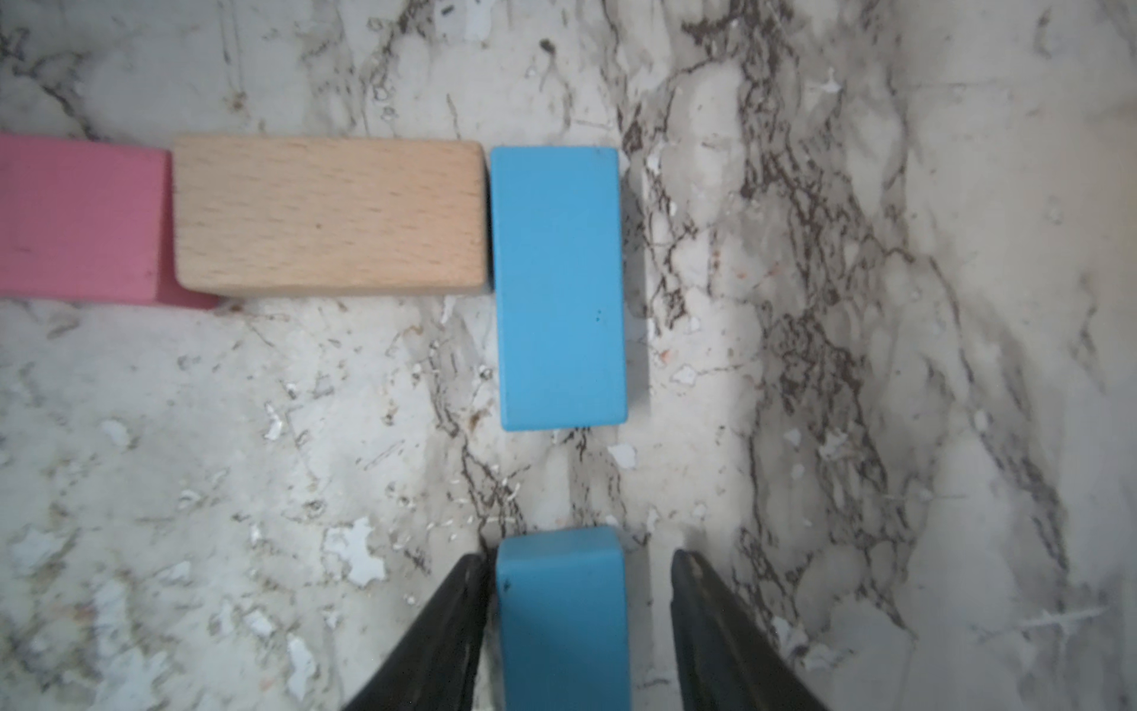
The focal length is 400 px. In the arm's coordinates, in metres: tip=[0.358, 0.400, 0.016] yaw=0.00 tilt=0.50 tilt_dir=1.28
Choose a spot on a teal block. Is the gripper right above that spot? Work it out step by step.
Teal block: pixel (564, 614)
Where the gripper would land: (573, 580)
Offset right in the picture ~ -0.003 m
Offset up in the picture ~ -0.003 m
Picture right, in the arm's axes = (cos(yaw), sin(yaw)) = (cos(0.00), sin(0.00)) = (1.000, 0.000)
Picture up, in the arm's axes = (-sin(yaw), cos(yaw)) = (0.000, 1.000)
Move = offset right * picture right + offset up * picture up = -0.003 * (1.000, 0.000) + (-0.003) * (0.000, 1.000) = (-0.003, -0.003) m
Target = tip + move = (0.358, 0.400) + (-0.003, -0.003) = (0.355, 0.397) m
Distance to move = sqrt((-0.003)**2 + (-0.003)**2) = 0.004 m
Lined up (within 0.02 m)? 0.004 < 0.02, so yes
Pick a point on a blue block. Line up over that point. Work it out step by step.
Blue block: pixel (558, 285)
Where the gripper would land: (573, 580)
Offset right in the picture ~ -0.005 m
Offset up in the picture ~ 0.064 m
Picture right, in the arm's axes = (cos(yaw), sin(yaw)) = (cos(0.00), sin(0.00)) = (1.000, 0.000)
Picture up, in the arm's axes = (-sin(yaw), cos(yaw)) = (0.000, 1.000)
Move = offset right * picture right + offset up * picture up = -0.005 * (1.000, 0.000) + 0.064 * (0.000, 1.000) = (-0.005, 0.064) m
Target = tip + move = (0.358, 0.400) + (-0.005, 0.064) = (0.353, 0.464) m
Distance to move = sqrt((-0.005)**2 + 0.064**2) = 0.064 m
Lined up already (within 0.02 m)? 0.064 >= 0.02, so no
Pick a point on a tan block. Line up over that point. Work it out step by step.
Tan block: pixel (330, 214)
Where the gripper would land: (573, 580)
Offset right in the picture ~ -0.052 m
Offset up in the picture ~ 0.076 m
Picture right, in the arm's axes = (cos(yaw), sin(yaw)) = (cos(0.00), sin(0.00)) = (1.000, 0.000)
Picture up, in the arm's axes = (-sin(yaw), cos(yaw)) = (0.000, 1.000)
Move = offset right * picture right + offset up * picture up = -0.052 * (1.000, 0.000) + 0.076 * (0.000, 1.000) = (-0.052, 0.076) m
Target = tip + move = (0.358, 0.400) + (-0.052, 0.076) = (0.306, 0.476) m
Distance to move = sqrt((-0.052)**2 + 0.076**2) = 0.092 m
Lined up already (within 0.02 m)? 0.092 >= 0.02, so no
